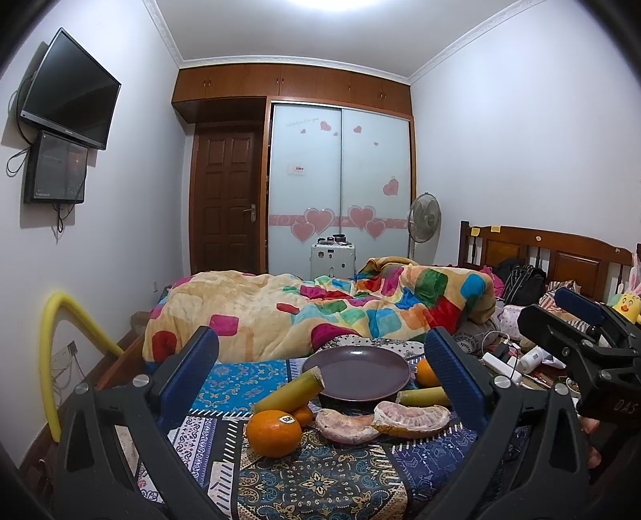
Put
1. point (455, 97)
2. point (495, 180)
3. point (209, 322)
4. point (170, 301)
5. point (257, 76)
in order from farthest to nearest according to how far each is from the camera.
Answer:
point (257, 76) > point (455, 97) > point (495, 180) > point (170, 301) > point (209, 322)

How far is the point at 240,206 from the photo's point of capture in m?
2.69

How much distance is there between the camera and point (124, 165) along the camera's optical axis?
48.27 inches

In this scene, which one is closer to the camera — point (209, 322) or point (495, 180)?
point (209, 322)

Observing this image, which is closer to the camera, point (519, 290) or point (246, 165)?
point (519, 290)

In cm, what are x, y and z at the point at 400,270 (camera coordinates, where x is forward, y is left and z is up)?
(107.9, -35.9, -4.9)

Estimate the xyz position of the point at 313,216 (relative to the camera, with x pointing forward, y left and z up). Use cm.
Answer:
(228.1, 6.5, 40.0)

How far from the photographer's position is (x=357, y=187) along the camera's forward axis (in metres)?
2.30

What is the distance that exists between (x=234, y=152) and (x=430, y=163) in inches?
84.60

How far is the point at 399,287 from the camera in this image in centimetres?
103.6

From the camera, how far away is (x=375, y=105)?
7.135ft

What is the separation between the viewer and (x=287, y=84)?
1974 mm

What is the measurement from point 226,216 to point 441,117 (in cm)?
250.7

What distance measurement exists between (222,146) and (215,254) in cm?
129.3

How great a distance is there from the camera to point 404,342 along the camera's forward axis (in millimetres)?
539

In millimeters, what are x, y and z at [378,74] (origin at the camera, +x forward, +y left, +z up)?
(2087, -632, 2022)

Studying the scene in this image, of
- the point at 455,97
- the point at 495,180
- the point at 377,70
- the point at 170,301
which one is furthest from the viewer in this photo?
the point at 377,70

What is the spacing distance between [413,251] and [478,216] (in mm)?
799

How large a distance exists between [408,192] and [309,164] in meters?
1.06

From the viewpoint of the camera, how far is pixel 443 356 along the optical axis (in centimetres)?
9.1

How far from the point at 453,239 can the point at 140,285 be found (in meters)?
2.58

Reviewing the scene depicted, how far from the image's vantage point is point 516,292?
36.53 inches

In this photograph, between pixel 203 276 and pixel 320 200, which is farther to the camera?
pixel 320 200
